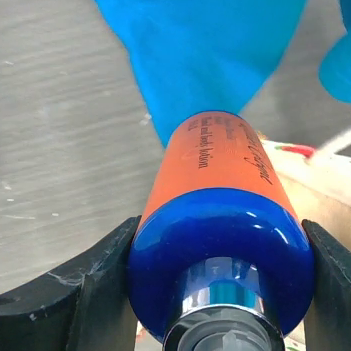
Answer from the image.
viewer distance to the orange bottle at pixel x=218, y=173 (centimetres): 12.4
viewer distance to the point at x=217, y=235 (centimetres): 10.7
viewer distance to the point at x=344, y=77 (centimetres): 23.3
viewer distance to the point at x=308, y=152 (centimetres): 31.0
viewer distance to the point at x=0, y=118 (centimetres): 49.1
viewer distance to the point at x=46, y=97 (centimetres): 48.5
